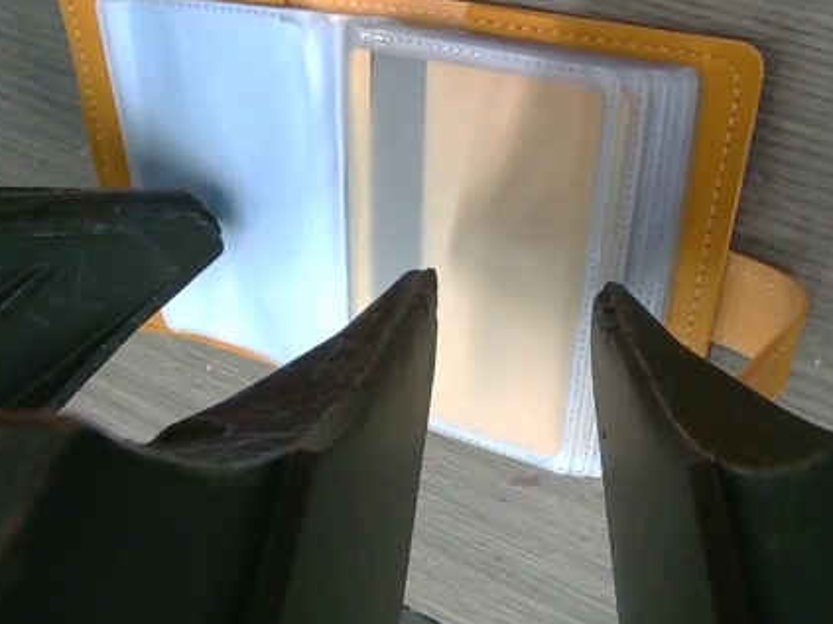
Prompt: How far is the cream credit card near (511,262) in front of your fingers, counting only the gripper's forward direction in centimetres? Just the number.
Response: 1.1

